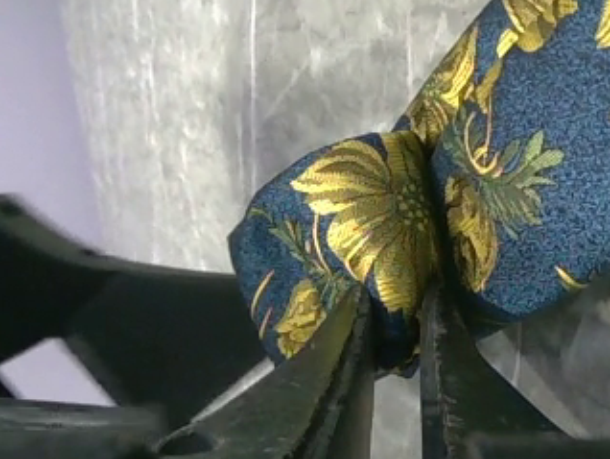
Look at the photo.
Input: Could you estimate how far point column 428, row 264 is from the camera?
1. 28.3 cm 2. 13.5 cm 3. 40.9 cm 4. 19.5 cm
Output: 2
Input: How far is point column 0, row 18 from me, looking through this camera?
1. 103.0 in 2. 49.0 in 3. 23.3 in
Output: 3
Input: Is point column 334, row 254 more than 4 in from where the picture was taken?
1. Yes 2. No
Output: 1
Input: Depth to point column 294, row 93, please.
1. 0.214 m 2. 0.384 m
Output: 1
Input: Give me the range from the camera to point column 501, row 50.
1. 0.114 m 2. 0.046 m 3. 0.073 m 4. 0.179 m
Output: 1
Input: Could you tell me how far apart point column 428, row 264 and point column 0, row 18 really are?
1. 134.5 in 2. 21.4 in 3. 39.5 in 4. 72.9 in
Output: 2
